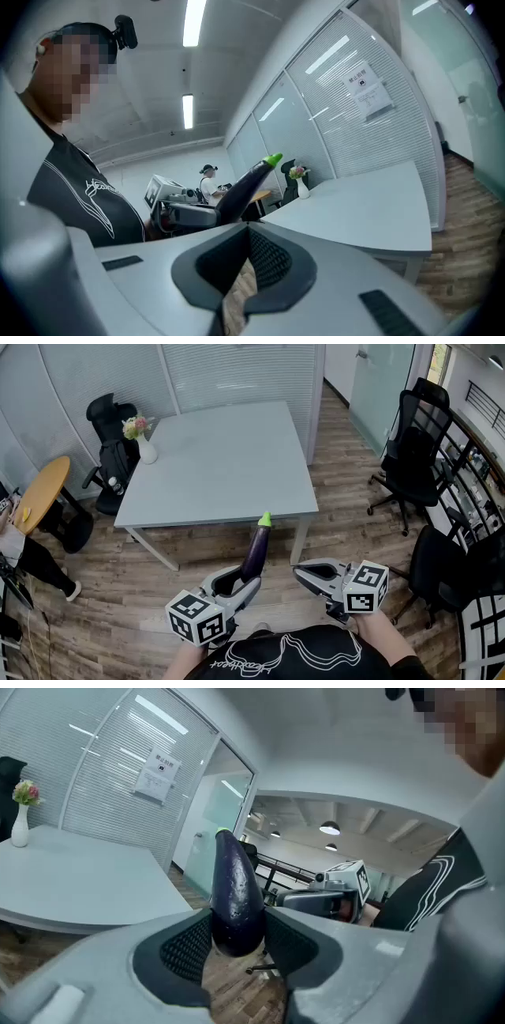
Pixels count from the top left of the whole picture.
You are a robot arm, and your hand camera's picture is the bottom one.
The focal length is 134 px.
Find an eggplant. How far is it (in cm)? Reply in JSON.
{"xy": [236, 892], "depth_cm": 9.6}
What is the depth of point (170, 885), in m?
0.708
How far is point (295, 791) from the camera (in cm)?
193.3
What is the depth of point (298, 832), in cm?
569.5
